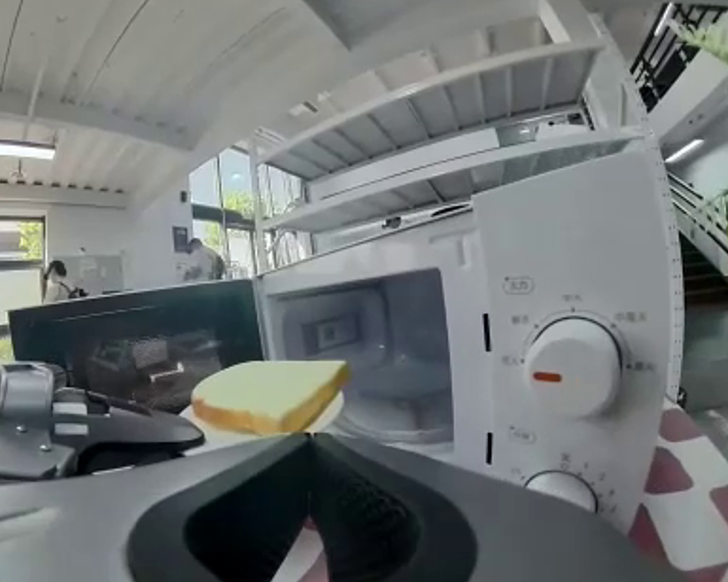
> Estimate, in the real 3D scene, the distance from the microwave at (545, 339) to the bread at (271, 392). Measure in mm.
Approx. 203 millimeters.
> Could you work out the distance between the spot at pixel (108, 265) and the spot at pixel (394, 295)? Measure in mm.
Approx. 4074 millimeters.
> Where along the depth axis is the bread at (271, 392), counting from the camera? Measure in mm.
Approx. 226 millimeters.
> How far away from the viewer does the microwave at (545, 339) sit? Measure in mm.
Approx. 110 millimeters.
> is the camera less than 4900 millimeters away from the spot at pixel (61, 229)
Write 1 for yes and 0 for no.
1
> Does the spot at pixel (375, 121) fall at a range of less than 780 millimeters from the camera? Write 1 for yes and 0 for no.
0
